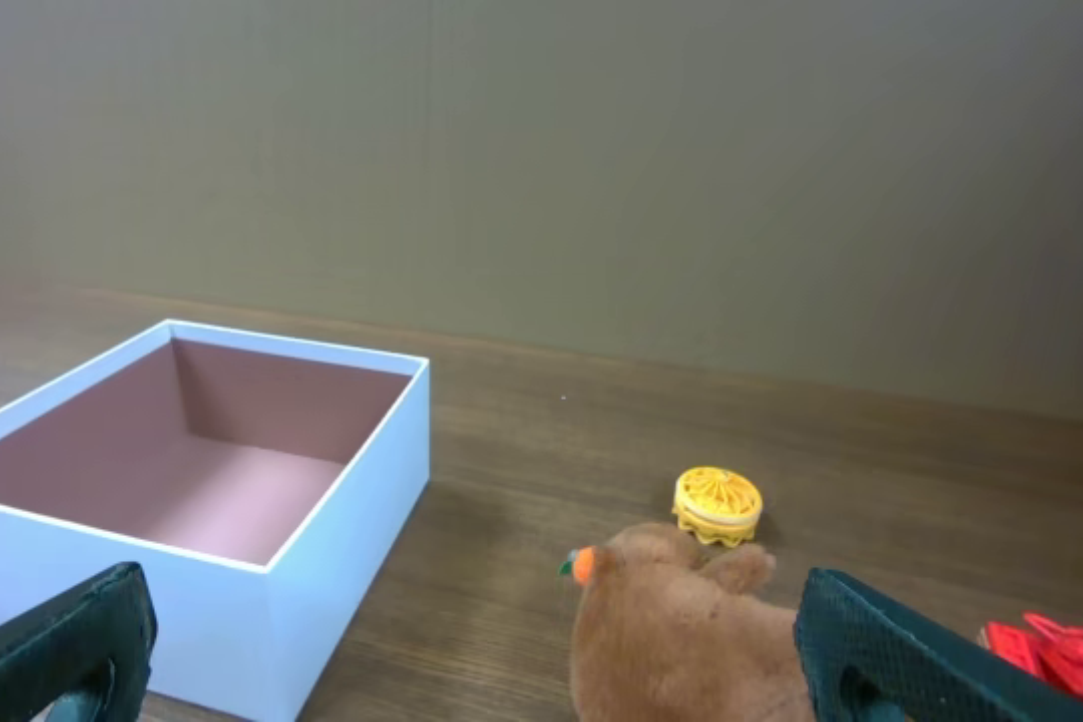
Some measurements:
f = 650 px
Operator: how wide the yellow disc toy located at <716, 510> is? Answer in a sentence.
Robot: The breadth of the yellow disc toy located at <716, 510> is about 4.9 centimeters.
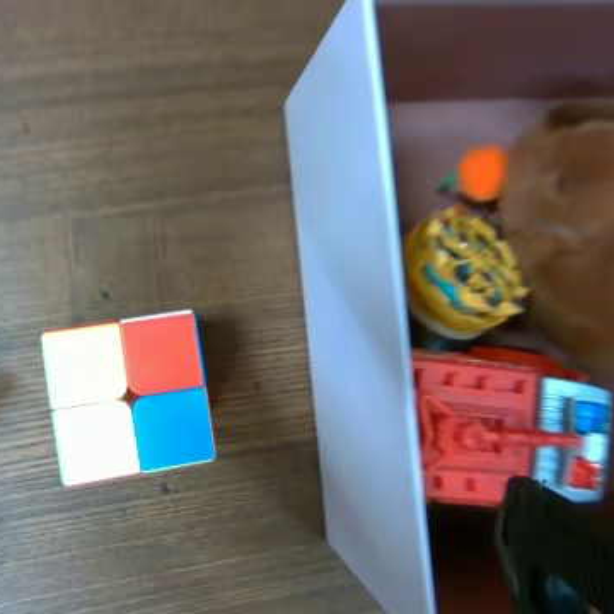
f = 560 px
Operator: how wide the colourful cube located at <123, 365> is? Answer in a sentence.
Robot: The breadth of the colourful cube located at <123, 365> is about 4.9 centimeters.
